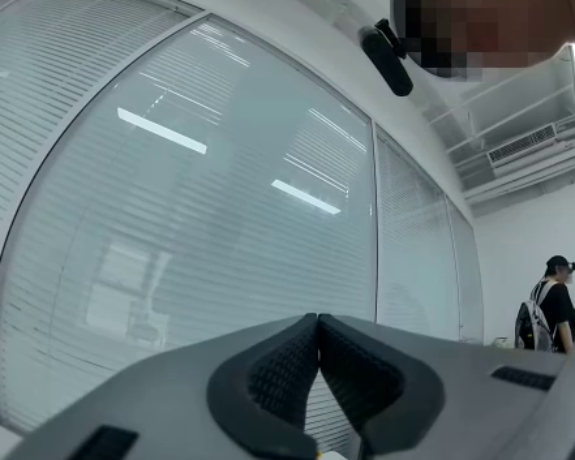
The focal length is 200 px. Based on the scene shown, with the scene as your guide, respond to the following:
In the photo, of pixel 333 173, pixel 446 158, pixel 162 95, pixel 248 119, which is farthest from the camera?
pixel 446 158

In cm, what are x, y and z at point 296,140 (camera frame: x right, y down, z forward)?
(2.7, -32.0, 65.9)

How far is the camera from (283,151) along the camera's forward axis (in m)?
0.62

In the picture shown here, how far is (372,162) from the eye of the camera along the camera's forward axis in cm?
86.9

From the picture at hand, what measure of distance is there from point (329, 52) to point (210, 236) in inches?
52.00

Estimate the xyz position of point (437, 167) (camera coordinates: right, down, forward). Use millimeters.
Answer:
(1400, -588, 1482)

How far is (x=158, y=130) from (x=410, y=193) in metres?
1.20

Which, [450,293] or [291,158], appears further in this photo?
[450,293]

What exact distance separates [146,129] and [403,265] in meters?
1.04

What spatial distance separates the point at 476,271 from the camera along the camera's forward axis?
1527 millimetres

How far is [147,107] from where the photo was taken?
42.4cm

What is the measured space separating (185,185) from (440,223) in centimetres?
152.3

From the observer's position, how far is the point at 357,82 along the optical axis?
1037 mm

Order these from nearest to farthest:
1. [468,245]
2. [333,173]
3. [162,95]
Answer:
[162,95] < [333,173] < [468,245]

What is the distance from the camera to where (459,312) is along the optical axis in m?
1.05

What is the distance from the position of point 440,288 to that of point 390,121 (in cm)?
114.7

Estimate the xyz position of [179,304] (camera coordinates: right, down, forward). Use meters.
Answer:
(-0.232, 0.158, 0.390)

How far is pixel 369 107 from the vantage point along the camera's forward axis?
3.330ft

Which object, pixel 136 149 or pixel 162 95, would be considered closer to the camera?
pixel 136 149

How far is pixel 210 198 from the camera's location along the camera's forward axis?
1.555ft

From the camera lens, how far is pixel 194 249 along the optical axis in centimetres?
43.2

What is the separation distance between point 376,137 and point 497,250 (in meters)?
2.18

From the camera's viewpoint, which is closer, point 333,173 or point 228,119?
point 228,119
